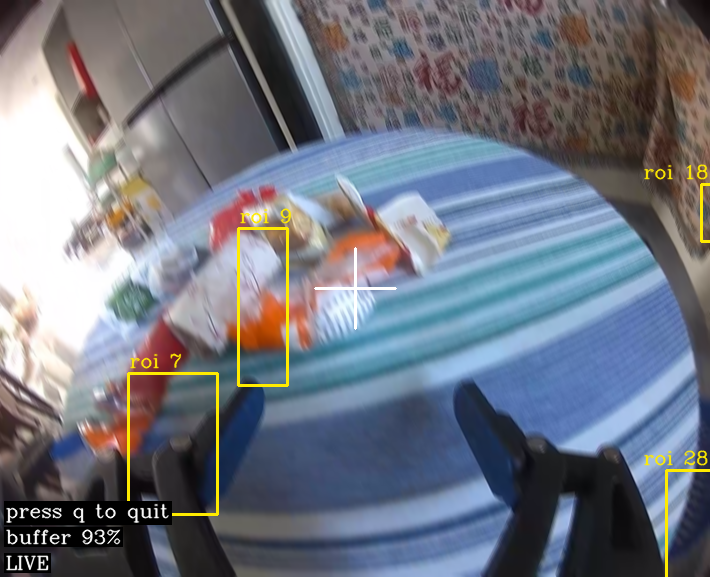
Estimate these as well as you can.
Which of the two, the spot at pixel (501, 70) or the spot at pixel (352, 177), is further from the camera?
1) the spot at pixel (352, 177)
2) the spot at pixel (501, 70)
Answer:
2
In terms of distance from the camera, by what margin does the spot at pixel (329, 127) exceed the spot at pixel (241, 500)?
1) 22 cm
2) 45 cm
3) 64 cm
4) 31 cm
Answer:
3
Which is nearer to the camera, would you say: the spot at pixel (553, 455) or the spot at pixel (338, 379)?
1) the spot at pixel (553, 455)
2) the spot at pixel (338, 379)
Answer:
1
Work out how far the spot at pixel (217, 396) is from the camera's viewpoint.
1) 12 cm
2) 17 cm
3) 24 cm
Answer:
2
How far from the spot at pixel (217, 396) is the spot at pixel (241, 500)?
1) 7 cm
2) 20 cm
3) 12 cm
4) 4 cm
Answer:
1
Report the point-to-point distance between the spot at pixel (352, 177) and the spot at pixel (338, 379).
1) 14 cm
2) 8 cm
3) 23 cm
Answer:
3
